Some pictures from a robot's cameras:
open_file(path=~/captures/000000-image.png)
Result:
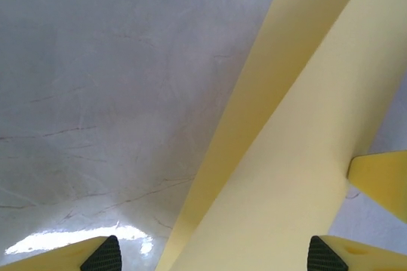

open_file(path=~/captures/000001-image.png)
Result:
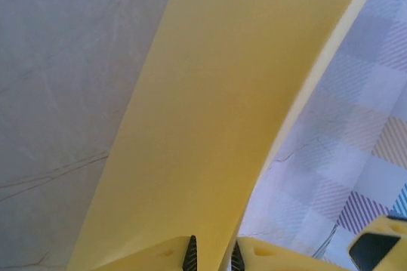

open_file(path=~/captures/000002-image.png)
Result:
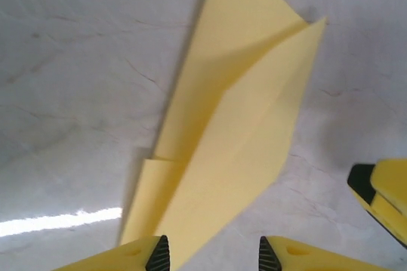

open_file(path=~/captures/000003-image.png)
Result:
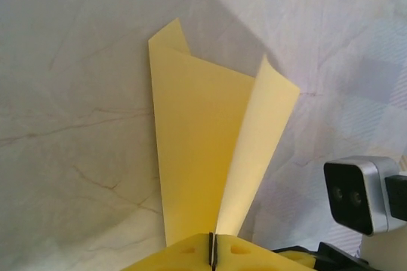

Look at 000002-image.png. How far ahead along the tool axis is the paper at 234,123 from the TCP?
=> About 3.5 inches
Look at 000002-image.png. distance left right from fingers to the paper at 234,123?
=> 0.5 inches to the right
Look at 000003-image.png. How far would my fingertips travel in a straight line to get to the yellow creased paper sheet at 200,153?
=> About 1.5 inches
